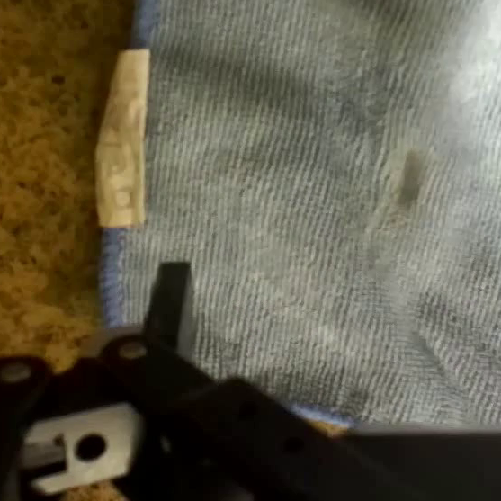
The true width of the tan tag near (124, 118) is 1 centimetre.
